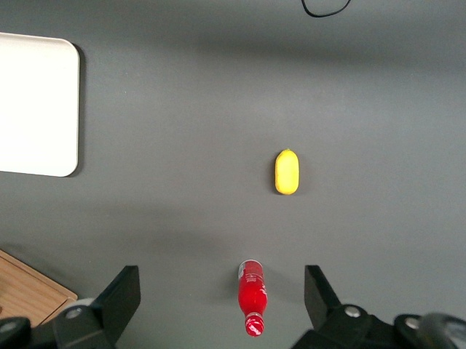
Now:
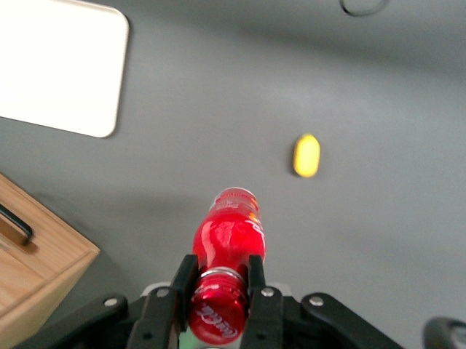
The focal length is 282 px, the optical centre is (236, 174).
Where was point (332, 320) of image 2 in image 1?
on the gripper
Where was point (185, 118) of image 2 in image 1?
[152, 145]
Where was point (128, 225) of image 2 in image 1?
[105, 266]
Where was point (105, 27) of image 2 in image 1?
[55, 60]
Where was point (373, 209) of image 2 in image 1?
[366, 219]
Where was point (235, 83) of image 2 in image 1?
[201, 103]
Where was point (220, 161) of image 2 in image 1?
[195, 187]
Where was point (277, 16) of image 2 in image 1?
[237, 27]
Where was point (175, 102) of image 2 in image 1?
[139, 130]
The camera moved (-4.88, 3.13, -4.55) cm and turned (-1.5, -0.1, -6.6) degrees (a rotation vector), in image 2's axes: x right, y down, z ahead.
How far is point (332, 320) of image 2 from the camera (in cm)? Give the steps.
Match in image 1: it moves with the camera, so can't triangulate
Depth by eye ≈ 9.1 cm
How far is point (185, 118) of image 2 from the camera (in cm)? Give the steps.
Match in image 1: (152, 145)
Lens distortion: small
Without the rotation = (152, 145) rotated by (1.5, 0.1, 6.6) degrees = (157, 128)
Disparity in x = 157 − 185 = -28 px
Pixels from centre = 157 − 236 = -79 px
Depth = (focal length × move right − pixels from centre × move ahead) ÷ disparity = (282 × (-4.88) − (-79) × (-4.55)) ÷ (-28) = (-1376.16 − 359.45) ÷ (-28) = -1735.61 ÷ (-28) = 62.0 cm
